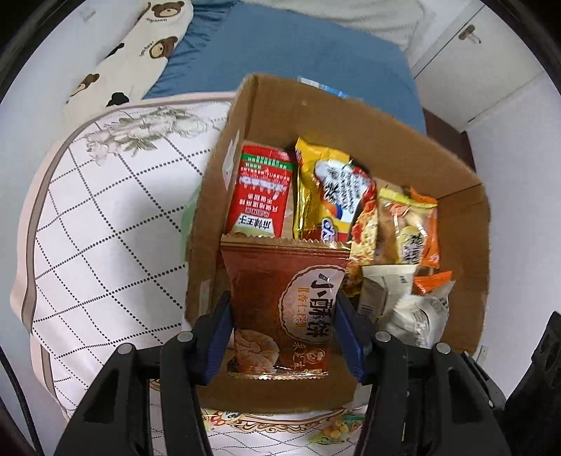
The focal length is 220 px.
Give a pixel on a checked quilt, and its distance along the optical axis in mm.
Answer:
(116, 224), 179 mm

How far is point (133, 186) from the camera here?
0.188 metres

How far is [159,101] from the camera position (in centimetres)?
27.4

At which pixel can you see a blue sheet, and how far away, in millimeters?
(298, 52), 667 millimeters

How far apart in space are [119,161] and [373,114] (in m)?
0.275

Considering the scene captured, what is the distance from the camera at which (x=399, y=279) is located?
0.686ft

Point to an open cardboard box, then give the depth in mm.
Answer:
(350, 116), 170 mm

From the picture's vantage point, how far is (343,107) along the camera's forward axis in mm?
161

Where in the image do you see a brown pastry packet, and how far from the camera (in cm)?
(280, 291), 10.4 cm

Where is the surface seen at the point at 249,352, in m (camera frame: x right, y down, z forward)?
(-0.018, 0.064, 0.106)

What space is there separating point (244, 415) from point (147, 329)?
0.179 metres

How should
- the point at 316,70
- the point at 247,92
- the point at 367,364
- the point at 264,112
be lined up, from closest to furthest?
the point at 367,364 → the point at 247,92 → the point at 264,112 → the point at 316,70

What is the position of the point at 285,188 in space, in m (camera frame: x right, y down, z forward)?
(0.004, -0.053, 0.228)

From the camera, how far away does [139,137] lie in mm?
202

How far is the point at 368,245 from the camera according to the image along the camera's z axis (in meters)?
0.219

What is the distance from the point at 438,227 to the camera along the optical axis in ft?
0.934

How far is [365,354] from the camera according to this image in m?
0.068

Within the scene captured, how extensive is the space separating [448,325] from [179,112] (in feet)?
1.617

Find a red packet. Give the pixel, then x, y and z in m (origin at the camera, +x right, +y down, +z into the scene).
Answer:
(259, 189), at (-0.024, -0.050, 0.221)

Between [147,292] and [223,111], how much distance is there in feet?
0.792

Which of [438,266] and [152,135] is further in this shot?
[438,266]

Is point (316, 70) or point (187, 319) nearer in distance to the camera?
point (187, 319)

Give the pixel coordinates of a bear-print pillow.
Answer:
(140, 52)
